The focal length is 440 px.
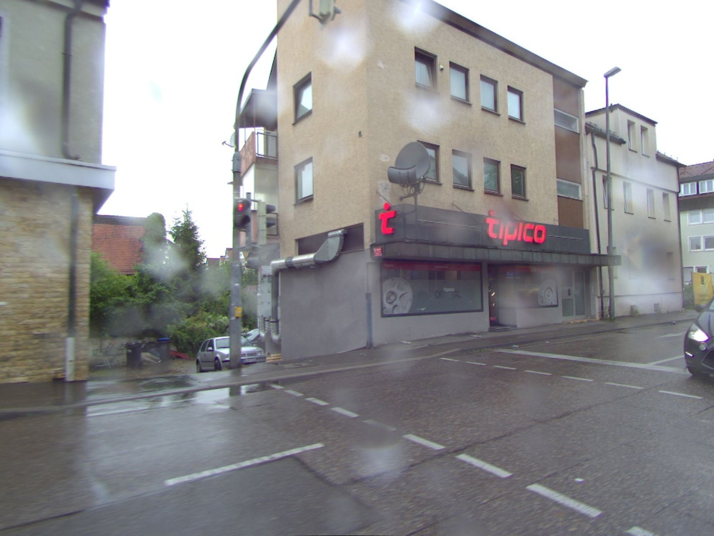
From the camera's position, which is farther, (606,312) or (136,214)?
(136,214)

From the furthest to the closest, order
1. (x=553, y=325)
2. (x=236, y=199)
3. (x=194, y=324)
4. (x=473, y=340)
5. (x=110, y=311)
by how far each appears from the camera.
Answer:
(x=194, y=324) > (x=110, y=311) > (x=553, y=325) > (x=473, y=340) > (x=236, y=199)

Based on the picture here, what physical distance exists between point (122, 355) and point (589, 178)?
22.7 metres

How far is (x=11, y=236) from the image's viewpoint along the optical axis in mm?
6994

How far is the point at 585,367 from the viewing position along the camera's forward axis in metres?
7.98

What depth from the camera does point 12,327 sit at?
693cm

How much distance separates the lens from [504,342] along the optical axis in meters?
11.6

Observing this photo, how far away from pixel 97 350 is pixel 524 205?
20.1 metres

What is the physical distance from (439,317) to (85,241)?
9.23 m

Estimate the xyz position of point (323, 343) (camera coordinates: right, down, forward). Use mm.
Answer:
(-1021, 2201, 13250)

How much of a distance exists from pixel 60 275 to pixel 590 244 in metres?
18.6

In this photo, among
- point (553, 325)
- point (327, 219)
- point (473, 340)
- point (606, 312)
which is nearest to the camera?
point (473, 340)

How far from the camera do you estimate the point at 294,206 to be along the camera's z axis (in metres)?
14.8

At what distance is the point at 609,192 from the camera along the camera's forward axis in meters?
19.8

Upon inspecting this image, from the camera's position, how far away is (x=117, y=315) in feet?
71.2

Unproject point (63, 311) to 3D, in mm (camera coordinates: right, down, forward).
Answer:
(-5005, 705, 7377)

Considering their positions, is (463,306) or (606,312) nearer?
(463,306)

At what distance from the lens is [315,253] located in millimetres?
13214

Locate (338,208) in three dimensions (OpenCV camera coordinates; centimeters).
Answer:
(-53, -165, 1275)

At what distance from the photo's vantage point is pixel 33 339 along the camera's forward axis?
23.4 ft

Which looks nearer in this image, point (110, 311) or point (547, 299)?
point (547, 299)

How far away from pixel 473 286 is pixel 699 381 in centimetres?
783

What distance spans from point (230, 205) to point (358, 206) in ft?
14.6
